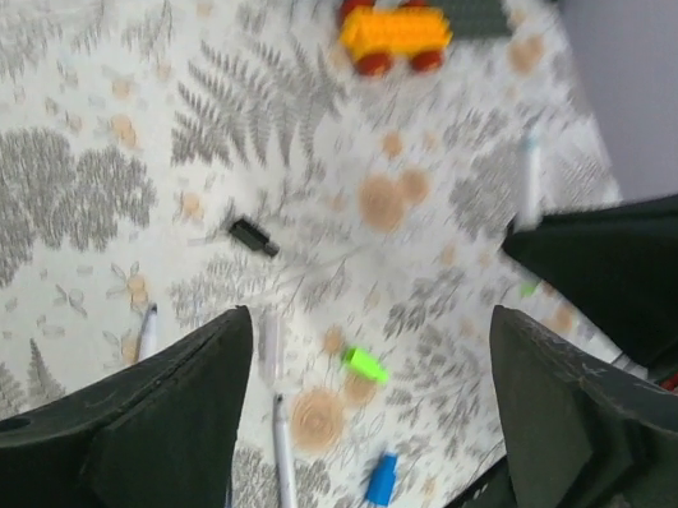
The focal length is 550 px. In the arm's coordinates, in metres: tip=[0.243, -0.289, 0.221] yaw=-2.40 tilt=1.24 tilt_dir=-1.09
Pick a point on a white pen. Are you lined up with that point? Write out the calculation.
White pen: at (150, 335)
Going straight down, the gripper lands at: (150, 365)
Error right in the image: about -0.004 m
Error up in the image: about 0.016 m
Image right, in the arm's axes = (cos(yaw), sin(yaw)) = (cos(-2.40), sin(-2.40)) = (-0.737, -0.675)
Image up, in the arm's axes = (-sin(yaw), cos(yaw)) = (0.675, -0.737)
Move = error right * image right + error up * image up = -0.004 * (-0.737, -0.675) + 0.016 * (0.675, -0.737) = (0.014, -0.009) m
Target = tip + move = (0.243, -0.289) + (0.014, -0.009) = (0.257, -0.298) m
Length of the move = sqrt(0.014^2 + (-0.009)^2) = 0.017 m
Lined up (within 0.02 m)? 0.017 < 0.02, so yes
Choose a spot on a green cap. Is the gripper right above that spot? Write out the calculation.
Green cap: at (360, 360)
Going straight down, the gripper lands at: (150, 365)
Error right in the image: about 0.137 m
Error up in the image: about 0.010 m
Image right, in the arm's axes = (cos(yaw), sin(yaw)) = (cos(-2.40), sin(-2.40)) = (-0.737, -0.675)
Image up, in the arm's axes = (-sin(yaw), cos(yaw)) = (0.675, -0.737)
Move = error right * image right + error up * image up = 0.137 * (-0.737, -0.675) + 0.010 * (0.675, -0.737) = (-0.094, -0.100) m
Target = tip + move = (0.243, -0.289) + (-0.094, -0.100) = (0.149, -0.389) m
Length of the move = sqrt((-0.094)^2 + (-0.100)^2) = 0.137 m
Lined up (within 0.02 m)? 0.137 >= 0.02, so no
